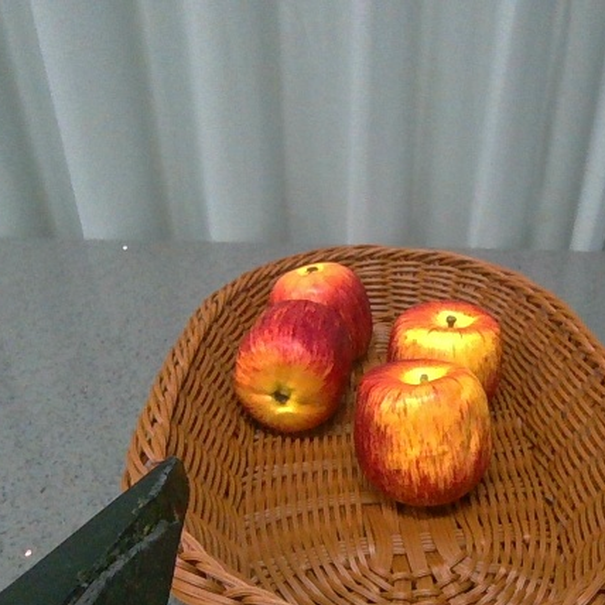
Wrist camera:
The apple basket @ <338, 580> lies roughly 164 mm from the fingertips.
Measured from the fingertips, the glossy red-and-yellow apple @ <331, 283> is 270 mm away.
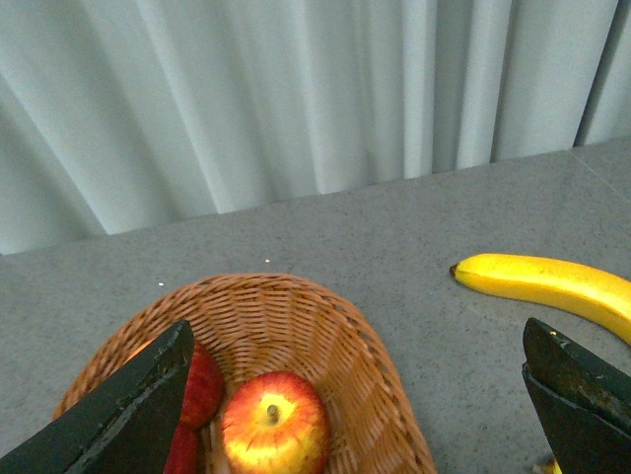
The apple basket @ <261, 323> lies roughly 257 mm from the fingertips.
Measured from the fingertips, the banana @ <584, 290> is 311 mm away.
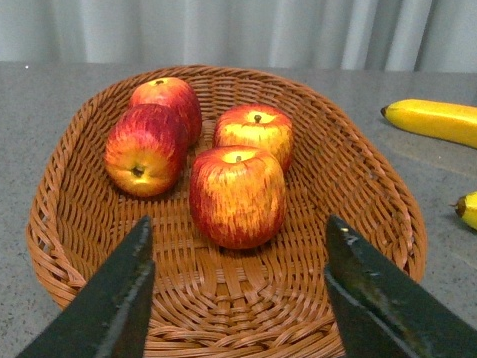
The glossy red-and-yellow apple @ <172, 92> lies roughly 270 mm from the fingertips.
Measured from the fingertips, the apple basket @ <239, 311> is 163 mm away.
